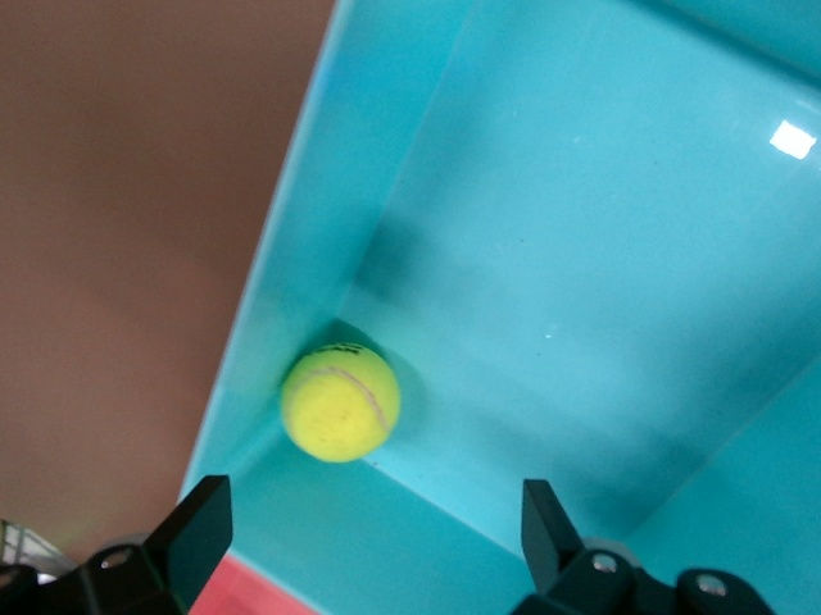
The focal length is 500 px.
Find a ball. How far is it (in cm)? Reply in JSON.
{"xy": [340, 404], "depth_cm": 26.2}
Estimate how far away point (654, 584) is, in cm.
10.5
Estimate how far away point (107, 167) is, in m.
0.32
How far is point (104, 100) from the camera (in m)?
0.30
